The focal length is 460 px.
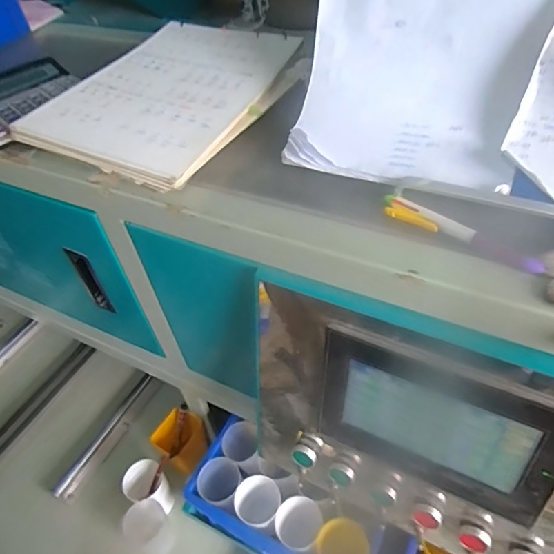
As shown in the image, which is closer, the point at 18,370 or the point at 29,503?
the point at 29,503

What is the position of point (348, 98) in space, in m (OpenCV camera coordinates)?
(0.072, -0.180, 0.458)

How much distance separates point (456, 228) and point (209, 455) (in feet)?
1.67

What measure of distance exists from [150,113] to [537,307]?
0.41 metres

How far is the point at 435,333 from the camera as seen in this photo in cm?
36.4

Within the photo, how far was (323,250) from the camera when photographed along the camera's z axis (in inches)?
15.16

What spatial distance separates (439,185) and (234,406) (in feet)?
1.62

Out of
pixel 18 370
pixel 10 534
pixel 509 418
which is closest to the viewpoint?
pixel 509 418

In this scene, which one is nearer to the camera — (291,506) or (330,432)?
(330,432)

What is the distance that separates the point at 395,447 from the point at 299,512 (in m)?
0.31

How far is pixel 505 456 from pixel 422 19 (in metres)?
0.39

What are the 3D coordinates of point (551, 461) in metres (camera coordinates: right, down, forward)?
(0.210, 0.141, 0.359)

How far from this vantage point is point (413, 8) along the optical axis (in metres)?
0.42

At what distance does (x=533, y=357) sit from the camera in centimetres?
33.7

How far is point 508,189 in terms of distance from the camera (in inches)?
15.02

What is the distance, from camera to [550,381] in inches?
13.12

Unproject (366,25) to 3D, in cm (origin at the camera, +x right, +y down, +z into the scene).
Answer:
(8.6, -24.2, 43.6)

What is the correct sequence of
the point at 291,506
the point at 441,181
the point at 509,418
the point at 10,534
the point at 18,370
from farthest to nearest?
the point at 18,370 > the point at 10,534 > the point at 291,506 > the point at 441,181 > the point at 509,418

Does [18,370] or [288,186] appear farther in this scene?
[18,370]

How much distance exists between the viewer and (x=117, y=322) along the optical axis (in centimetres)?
83.1

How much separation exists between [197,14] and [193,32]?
199 millimetres

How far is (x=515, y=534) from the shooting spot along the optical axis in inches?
17.06

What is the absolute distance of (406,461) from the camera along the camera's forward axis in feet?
1.45
